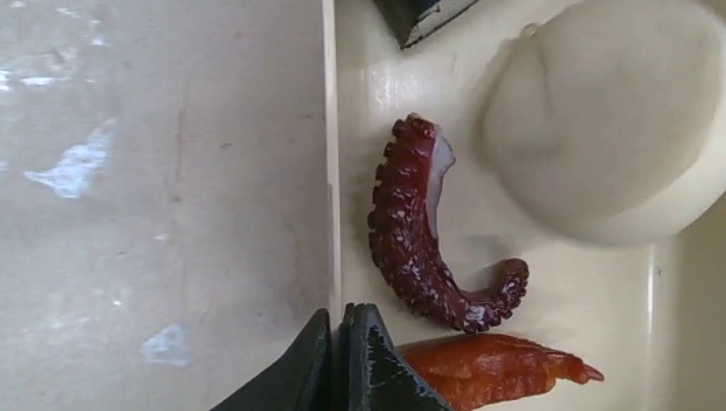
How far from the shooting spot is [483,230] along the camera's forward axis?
16.5cm

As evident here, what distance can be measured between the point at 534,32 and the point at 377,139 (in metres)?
0.051

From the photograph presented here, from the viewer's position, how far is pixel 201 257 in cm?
20.5

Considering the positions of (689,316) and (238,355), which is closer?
(689,316)

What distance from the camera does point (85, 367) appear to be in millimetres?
204

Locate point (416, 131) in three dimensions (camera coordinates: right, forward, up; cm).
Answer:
(1.3, 14.4, 1.8)

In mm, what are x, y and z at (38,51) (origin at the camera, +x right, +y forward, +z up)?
(-94, 173, 45)

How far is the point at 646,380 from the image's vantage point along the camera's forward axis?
0.560 ft

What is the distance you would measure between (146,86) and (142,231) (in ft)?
0.156

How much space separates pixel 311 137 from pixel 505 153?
0.244 ft

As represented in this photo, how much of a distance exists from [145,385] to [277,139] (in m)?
0.101

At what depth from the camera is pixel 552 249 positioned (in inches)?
6.58

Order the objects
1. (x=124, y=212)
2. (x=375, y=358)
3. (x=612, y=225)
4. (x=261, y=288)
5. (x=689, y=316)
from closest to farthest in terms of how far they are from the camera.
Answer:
(x=375, y=358) → (x=612, y=225) → (x=689, y=316) → (x=124, y=212) → (x=261, y=288)

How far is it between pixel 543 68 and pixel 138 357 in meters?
0.165

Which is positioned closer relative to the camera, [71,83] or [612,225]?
[612,225]

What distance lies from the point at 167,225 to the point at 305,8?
0.085 metres

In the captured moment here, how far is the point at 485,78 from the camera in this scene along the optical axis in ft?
0.520

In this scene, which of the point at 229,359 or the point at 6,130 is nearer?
the point at 6,130

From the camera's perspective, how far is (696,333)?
159mm

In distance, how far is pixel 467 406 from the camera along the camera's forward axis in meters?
0.151

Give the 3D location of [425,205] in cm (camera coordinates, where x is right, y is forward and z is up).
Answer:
(1.6, 14.7, 0.0)

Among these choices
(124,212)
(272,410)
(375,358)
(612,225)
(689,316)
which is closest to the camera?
(272,410)

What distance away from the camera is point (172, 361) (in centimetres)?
21.3
